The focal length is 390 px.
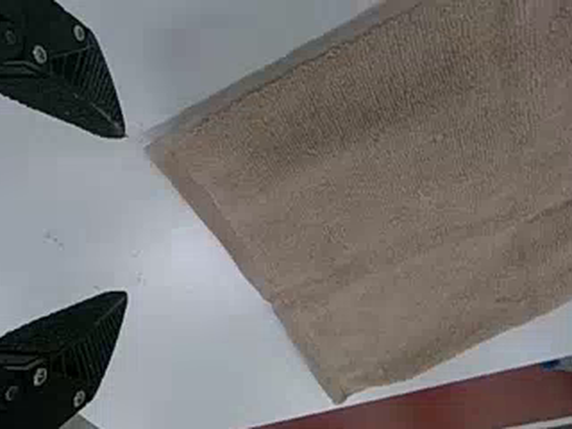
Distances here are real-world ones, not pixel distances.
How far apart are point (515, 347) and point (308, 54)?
346 mm

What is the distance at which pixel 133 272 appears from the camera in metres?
0.286

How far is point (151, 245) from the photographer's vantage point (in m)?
0.271

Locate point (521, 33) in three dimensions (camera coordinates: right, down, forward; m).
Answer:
(0.118, -0.092, 0.199)

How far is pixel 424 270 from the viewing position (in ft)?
0.992

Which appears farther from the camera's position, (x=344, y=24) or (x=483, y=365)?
(x=483, y=365)

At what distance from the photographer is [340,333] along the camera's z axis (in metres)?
0.343

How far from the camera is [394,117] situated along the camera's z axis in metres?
0.220

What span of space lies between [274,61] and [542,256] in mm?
249

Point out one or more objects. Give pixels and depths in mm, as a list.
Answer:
- towel (422, 179): 246 mm

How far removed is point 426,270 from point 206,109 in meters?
0.203

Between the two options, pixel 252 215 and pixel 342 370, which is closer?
pixel 252 215

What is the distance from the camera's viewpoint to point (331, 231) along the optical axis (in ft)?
0.868

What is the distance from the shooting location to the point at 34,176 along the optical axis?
232 millimetres

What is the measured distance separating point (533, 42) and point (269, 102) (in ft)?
0.455

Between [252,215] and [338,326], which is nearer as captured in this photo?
[252,215]

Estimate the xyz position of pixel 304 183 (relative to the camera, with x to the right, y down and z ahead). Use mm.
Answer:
(11, -19, 240)

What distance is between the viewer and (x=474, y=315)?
13.14 inches
